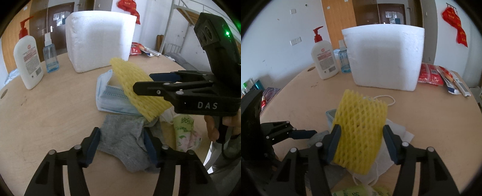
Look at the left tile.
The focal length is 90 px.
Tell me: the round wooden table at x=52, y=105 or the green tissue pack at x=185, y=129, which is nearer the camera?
the green tissue pack
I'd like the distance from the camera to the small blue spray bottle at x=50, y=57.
185 mm
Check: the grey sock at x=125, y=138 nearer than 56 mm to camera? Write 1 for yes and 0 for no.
0
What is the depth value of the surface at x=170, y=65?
357 mm
